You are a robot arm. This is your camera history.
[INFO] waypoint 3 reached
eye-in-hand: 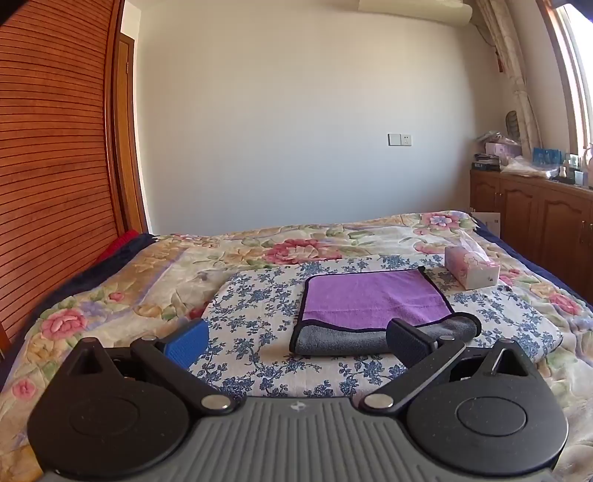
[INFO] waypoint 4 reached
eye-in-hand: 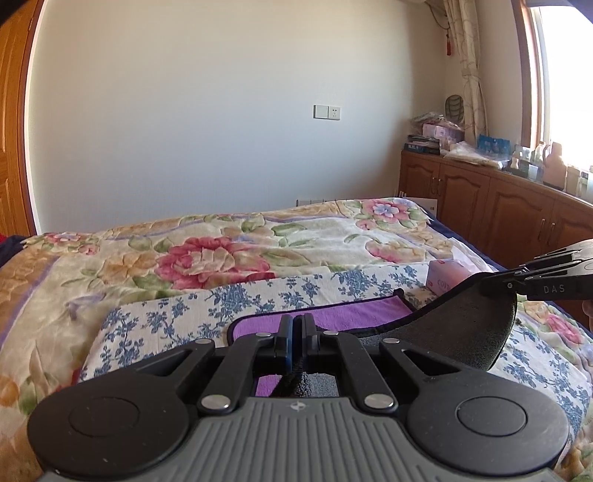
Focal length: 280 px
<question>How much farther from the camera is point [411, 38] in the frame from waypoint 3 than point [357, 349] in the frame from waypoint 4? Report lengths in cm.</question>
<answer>136.2</answer>
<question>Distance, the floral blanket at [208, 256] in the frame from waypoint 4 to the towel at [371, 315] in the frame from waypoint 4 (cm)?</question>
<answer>41.3</answer>
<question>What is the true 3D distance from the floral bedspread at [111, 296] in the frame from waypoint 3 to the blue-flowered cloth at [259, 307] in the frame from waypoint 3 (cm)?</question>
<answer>42.3</answer>
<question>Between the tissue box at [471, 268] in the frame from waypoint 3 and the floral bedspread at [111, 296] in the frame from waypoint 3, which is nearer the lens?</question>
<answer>tissue box</answer>
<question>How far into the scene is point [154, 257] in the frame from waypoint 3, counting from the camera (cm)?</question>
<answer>86.2</answer>
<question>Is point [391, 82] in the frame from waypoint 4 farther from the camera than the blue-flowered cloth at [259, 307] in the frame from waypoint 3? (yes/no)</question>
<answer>Yes.</answer>
